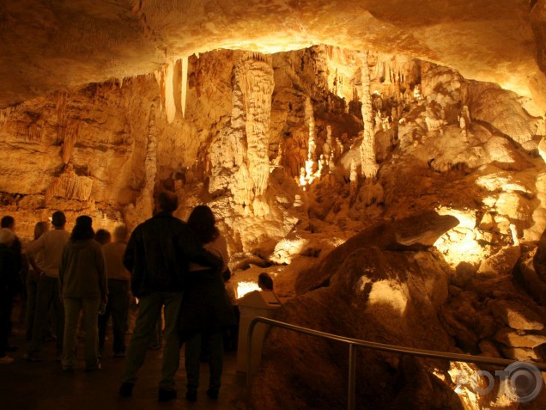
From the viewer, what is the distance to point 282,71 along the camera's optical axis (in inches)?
833

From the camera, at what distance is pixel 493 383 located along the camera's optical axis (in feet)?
18.4

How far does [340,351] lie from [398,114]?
54.6 ft

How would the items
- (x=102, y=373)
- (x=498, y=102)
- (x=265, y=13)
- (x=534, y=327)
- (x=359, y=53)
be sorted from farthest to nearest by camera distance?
1. (x=359, y=53)
2. (x=498, y=102)
3. (x=534, y=327)
4. (x=265, y=13)
5. (x=102, y=373)

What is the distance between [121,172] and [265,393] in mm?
14371

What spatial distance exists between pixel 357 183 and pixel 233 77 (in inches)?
245

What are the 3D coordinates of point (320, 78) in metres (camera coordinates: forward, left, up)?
(23.10, -2.44, 6.45)

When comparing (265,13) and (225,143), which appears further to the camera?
(225,143)

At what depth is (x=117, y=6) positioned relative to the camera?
4.87 meters

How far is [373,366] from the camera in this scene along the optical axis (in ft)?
16.4

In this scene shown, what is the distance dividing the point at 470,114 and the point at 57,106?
1428cm

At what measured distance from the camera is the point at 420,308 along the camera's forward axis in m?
8.05

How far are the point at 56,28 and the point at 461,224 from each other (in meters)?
10.8

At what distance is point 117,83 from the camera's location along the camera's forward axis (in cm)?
1475

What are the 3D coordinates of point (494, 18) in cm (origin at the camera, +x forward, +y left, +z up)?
(507, -251, 211)

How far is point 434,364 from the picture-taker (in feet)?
21.7

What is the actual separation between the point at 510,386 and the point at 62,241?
4.55 m

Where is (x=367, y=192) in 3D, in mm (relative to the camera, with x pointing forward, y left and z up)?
(15448, -3225, 412)

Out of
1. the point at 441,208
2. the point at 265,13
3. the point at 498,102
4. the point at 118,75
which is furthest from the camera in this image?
the point at 498,102

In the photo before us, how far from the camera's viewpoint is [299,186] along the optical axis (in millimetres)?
16136

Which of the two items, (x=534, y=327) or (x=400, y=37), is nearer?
(x=400, y=37)

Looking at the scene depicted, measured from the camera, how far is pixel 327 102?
22.8m

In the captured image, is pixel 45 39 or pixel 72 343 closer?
pixel 72 343
